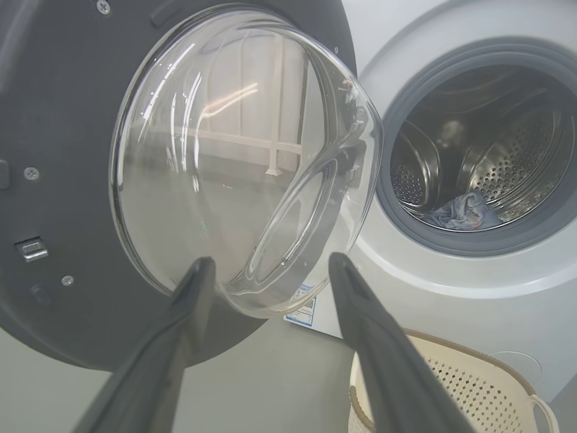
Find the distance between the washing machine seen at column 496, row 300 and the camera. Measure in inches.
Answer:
19.7
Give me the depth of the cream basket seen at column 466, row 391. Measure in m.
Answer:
0.527
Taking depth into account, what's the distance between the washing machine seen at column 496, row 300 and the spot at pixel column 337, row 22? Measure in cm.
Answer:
50.3
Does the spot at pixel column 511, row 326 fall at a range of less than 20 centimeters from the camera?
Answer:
no
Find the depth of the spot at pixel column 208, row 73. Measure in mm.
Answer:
195
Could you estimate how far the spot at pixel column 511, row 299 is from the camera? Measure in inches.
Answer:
19.3
